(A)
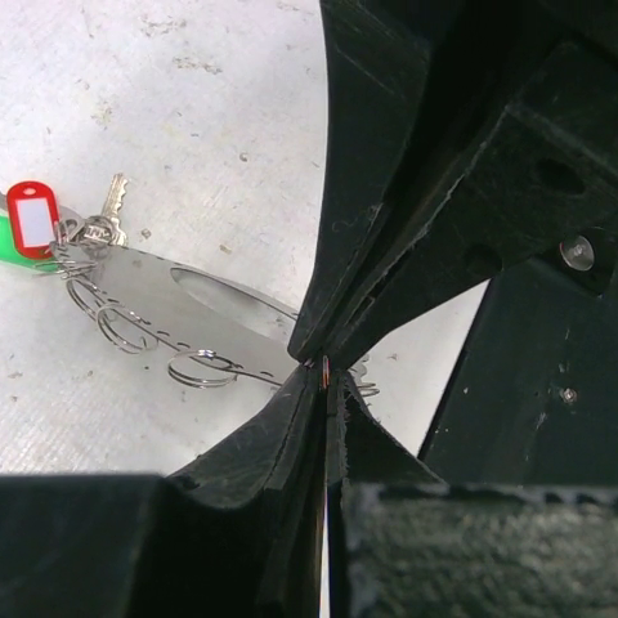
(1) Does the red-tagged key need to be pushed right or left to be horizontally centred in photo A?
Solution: Right.
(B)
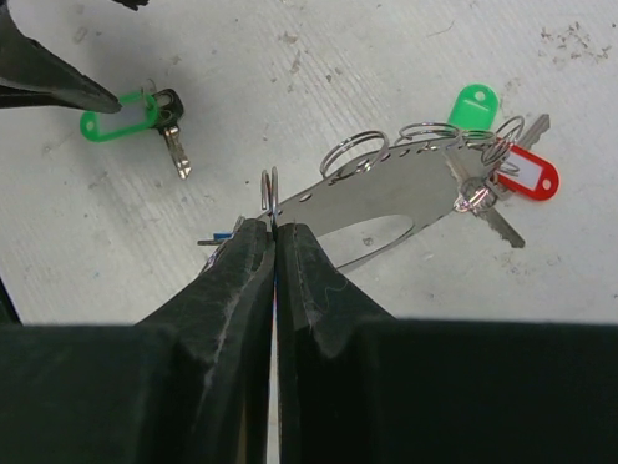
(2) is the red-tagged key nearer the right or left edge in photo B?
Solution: Right.
